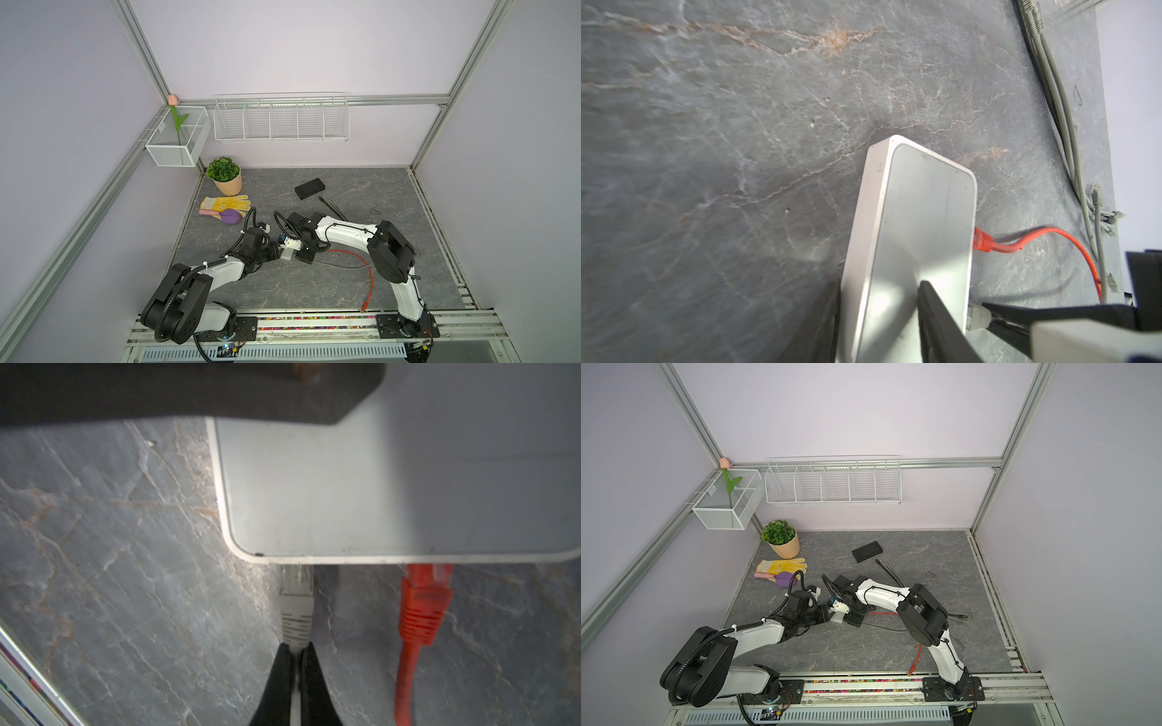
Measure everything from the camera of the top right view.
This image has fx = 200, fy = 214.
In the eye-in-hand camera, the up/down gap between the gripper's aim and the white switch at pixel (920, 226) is two centimetres up.
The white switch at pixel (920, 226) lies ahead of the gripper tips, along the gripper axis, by two centimetres.
